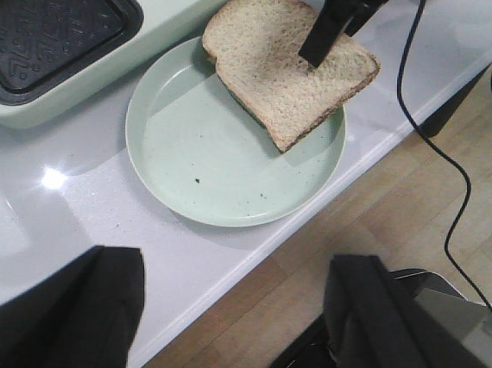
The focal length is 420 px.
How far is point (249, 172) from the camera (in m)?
0.36
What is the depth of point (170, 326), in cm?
32.4
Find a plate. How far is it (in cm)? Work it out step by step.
Position in the image: (202, 155)
Endpoints: (132, 97), (319, 190)
Size in pixels = √((319 − 132)² + (190 − 97)²) = 209 px
True size ≈ 17.7 cm
Distance = focal length × true size ÷ size in pixels = 420 × 17.7 ÷ 209 = 35.6 cm
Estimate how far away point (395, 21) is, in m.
0.41
